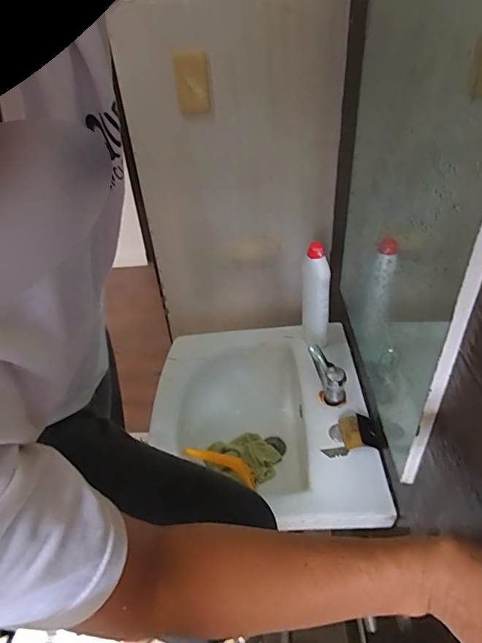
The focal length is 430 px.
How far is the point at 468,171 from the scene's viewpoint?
38.7 centimetres

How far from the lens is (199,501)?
1.458ft

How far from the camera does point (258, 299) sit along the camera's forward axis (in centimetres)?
117.5

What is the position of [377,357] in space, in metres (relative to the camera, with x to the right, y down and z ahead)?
(0.271, 0.072, 0.851)

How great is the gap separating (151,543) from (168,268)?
93.0 cm

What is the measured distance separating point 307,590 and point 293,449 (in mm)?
658

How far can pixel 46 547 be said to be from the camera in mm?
213

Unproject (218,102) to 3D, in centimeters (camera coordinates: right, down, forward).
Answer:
(-4.8, -47.3, 92.4)

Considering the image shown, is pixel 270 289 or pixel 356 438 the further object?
pixel 270 289

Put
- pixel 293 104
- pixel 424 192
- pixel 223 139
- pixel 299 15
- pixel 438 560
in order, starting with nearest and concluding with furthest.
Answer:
pixel 438 560
pixel 424 192
pixel 299 15
pixel 293 104
pixel 223 139

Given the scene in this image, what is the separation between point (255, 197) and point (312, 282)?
295 millimetres

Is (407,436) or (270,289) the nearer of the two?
(407,436)

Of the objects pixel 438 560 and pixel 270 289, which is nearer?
pixel 438 560

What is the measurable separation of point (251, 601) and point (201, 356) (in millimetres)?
760

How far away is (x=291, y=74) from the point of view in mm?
846

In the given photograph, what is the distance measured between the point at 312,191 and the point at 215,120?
268 mm

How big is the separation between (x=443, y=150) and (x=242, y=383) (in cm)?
67.6

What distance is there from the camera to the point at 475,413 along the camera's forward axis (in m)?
0.429

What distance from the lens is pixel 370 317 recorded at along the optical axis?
852mm

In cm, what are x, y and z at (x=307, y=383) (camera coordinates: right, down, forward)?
(13.8, 12.9, 89.4)

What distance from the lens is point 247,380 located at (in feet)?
3.264

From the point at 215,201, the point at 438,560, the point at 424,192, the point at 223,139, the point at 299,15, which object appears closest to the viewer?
the point at 438,560

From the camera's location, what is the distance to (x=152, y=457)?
47.3 cm
